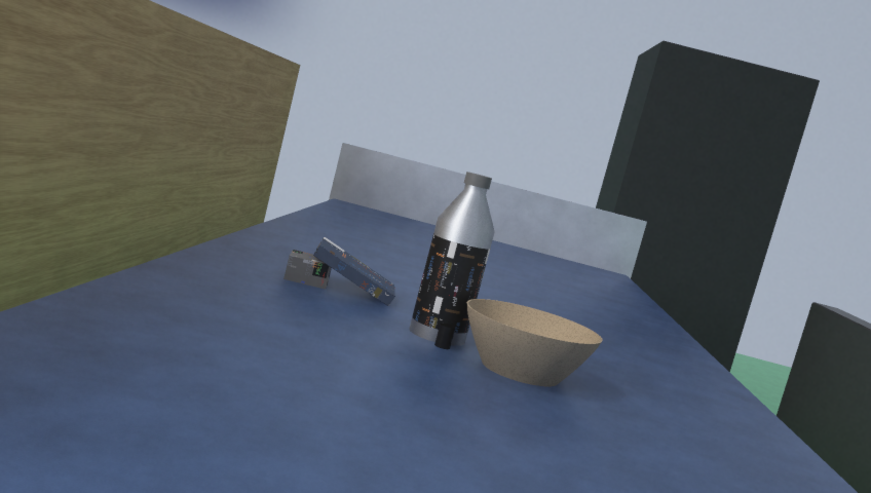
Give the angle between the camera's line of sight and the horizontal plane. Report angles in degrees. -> 7
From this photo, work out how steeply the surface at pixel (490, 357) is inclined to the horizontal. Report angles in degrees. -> 56
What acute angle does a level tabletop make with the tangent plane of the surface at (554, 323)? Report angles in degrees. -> 68
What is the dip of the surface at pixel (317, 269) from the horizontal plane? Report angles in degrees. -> 89
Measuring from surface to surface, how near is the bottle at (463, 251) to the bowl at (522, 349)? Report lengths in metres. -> 0.009
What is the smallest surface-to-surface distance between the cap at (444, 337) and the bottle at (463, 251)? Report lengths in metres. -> 0.005
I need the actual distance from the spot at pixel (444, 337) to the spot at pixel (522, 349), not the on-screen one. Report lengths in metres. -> 0.113
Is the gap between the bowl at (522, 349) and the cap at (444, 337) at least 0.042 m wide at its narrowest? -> no
